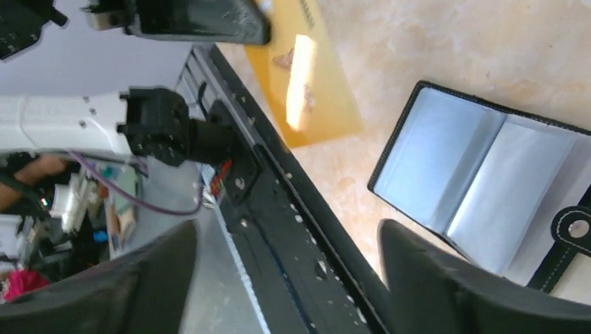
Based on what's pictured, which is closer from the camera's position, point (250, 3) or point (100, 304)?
point (100, 304)

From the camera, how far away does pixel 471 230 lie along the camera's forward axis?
9.75 inches

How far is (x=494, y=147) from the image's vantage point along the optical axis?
0.247 metres

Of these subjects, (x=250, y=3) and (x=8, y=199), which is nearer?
(x=250, y=3)

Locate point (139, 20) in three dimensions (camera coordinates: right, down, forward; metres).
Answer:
(-0.086, -0.081, 0.204)

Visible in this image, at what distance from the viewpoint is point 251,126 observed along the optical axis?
0.531 m

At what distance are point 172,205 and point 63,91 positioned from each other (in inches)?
11.76

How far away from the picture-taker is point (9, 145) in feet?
1.405

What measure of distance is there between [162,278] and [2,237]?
3.877m

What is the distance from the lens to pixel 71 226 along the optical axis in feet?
4.382

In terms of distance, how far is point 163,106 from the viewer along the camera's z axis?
451 millimetres

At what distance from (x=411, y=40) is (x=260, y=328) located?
34.2 centimetres

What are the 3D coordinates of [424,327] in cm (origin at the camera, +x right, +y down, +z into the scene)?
(3.5, 4.3, 9.7)

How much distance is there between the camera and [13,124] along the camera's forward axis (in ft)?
1.354

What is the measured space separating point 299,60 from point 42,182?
4.748 feet

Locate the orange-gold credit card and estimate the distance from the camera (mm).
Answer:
(303, 71), 180 mm

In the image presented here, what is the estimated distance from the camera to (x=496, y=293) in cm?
7.4

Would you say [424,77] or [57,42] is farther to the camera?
[57,42]
